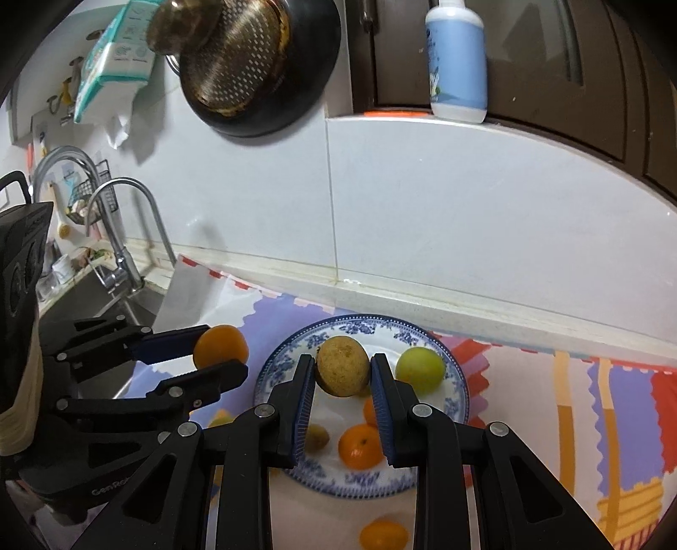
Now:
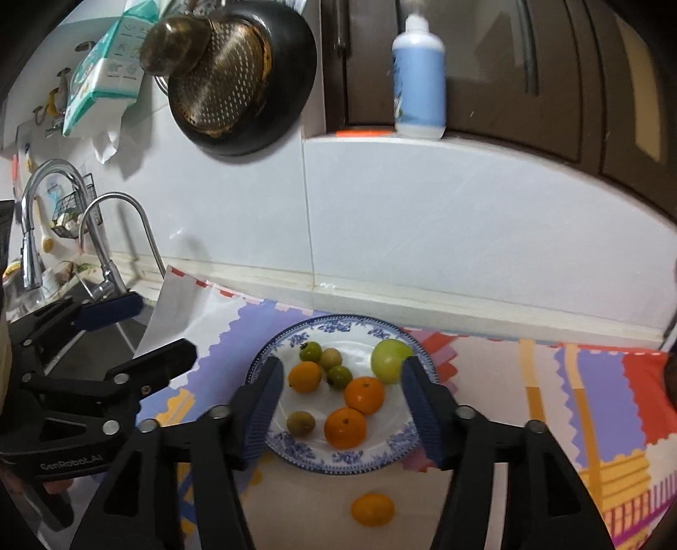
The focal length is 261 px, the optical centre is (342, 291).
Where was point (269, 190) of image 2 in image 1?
[289, 175]
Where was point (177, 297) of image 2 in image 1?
[190, 287]
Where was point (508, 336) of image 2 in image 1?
[543, 347]
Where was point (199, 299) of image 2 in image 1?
[212, 290]
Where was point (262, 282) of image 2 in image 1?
[280, 275]
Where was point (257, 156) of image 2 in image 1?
[276, 137]
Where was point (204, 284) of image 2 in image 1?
[218, 275]
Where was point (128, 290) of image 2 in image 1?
[142, 278]
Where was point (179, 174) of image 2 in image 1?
[193, 158]
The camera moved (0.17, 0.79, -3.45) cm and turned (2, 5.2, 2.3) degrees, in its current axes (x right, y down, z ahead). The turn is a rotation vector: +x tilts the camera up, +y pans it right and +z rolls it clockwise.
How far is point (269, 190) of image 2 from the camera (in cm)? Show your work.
In image 1: (289, 175)
Lens distortion: too large to triangulate
Depth by eye ≈ 31.2 cm
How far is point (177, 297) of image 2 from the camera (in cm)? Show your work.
In image 1: (190, 287)
Lens distortion: too large to triangulate
Depth by eye ≈ 35.3 cm
